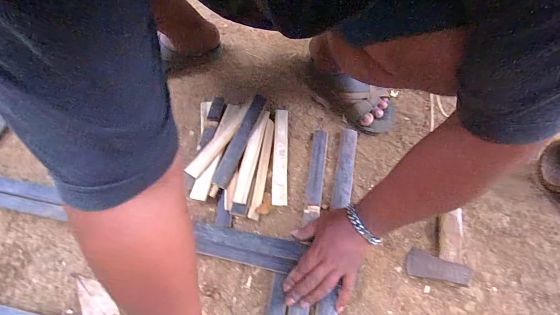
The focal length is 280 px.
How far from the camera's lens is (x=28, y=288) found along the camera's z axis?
45.5cm

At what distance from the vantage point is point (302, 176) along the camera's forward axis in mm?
556

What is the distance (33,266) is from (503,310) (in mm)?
763

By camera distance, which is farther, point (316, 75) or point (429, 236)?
point (316, 75)

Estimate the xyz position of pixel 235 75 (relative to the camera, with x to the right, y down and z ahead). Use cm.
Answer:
(-10.8, -19.9, 68.8)

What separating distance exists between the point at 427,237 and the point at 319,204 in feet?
0.632

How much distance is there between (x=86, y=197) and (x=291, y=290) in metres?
0.324

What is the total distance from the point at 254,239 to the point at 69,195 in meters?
0.316

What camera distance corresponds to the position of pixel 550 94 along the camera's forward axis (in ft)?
0.677

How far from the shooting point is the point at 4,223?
1.631 ft

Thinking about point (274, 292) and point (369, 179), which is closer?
point (274, 292)

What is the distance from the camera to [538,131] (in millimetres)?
219

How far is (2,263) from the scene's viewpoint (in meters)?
0.472

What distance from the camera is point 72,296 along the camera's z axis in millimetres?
452

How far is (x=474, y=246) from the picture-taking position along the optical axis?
491 millimetres

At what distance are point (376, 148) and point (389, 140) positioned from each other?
0.120ft

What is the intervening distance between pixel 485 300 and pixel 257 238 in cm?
37.9

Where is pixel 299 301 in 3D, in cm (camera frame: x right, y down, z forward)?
(2.9, 21.8, 42.7)

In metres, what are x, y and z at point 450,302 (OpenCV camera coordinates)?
(0.271, 0.230, 0.449)

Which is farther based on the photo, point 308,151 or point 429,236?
point 308,151

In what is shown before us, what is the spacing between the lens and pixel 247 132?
566 millimetres
